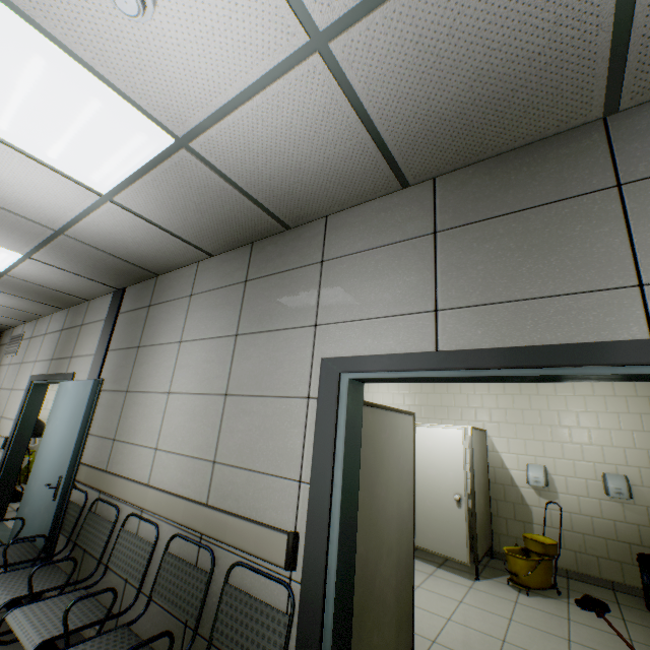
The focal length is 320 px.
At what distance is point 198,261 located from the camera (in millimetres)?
3395

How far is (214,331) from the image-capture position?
288 centimetres

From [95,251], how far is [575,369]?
13.3 ft

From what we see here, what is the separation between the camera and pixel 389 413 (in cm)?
262

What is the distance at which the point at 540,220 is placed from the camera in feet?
5.24

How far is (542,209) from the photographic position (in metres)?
1.61

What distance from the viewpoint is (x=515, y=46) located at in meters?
1.31

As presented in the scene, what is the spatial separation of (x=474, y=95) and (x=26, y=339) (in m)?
8.24

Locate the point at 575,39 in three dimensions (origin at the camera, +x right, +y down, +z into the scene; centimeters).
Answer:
(98, -111, 127)

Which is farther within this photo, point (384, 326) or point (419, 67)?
point (384, 326)

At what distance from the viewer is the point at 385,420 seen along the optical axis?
254 cm

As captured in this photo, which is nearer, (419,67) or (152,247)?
(419,67)

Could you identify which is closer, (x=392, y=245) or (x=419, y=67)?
(x=419, y=67)

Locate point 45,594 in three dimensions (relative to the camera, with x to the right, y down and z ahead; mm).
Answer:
(-2711, 2612, 3148)

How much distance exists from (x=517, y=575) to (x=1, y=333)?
11.1 m

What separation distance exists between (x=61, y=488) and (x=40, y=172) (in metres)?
2.89

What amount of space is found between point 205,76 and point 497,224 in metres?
1.61

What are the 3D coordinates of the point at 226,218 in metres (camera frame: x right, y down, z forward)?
(-0.79, -0.85, 2.60)

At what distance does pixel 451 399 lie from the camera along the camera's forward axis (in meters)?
6.32

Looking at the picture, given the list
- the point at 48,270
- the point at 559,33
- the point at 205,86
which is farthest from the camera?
the point at 48,270

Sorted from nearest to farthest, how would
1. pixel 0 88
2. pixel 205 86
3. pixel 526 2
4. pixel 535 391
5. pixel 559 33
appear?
pixel 526 2 < pixel 559 33 < pixel 205 86 < pixel 0 88 < pixel 535 391

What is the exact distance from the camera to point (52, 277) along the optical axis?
415 cm

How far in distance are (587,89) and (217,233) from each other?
2.52m
